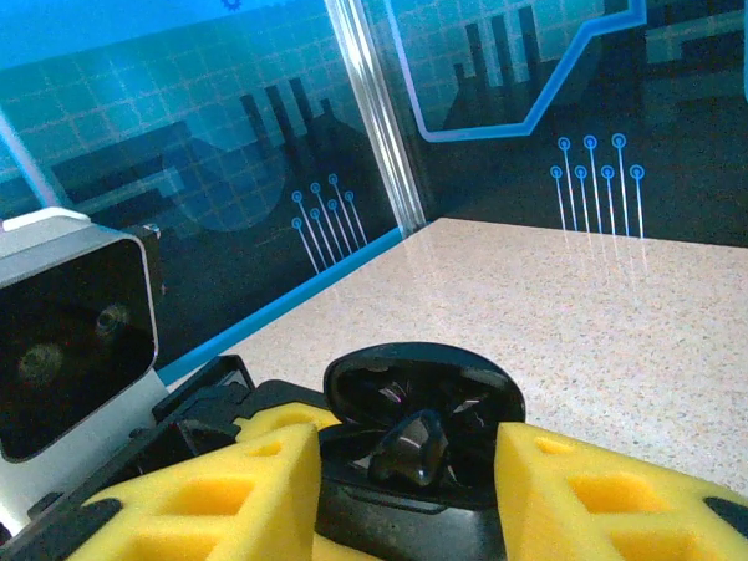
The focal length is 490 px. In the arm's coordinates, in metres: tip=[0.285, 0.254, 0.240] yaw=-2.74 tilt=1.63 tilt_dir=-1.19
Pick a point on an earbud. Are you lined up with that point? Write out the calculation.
Earbud: pixel (417, 450)
Spot straight below the gripper: (409, 454)
Error right in the image ≈ 0.001 m
Error up in the image ≈ 0.001 m
Image right, in the arm's axes = (cos(yaw), sin(yaw)) = (cos(-2.74), sin(-2.74)) = (-0.920, -0.391)
Image up, in the arm's axes = (-sin(yaw), cos(yaw)) = (0.391, -0.920)
Move = error right × image right + error up × image up = 0.001 × (-0.920, -0.391) + 0.001 × (0.391, -0.920) = (-0.001, -0.001) m
New position = tip + move = (0.285, 0.254) + (-0.001, -0.001) = (0.284, 0.253) m
Length of the move = √((-0.001)² + (-0.001)²) = 0.001 m
Lined up (within 0.02 m)? 0.001 < 0.02, so yes
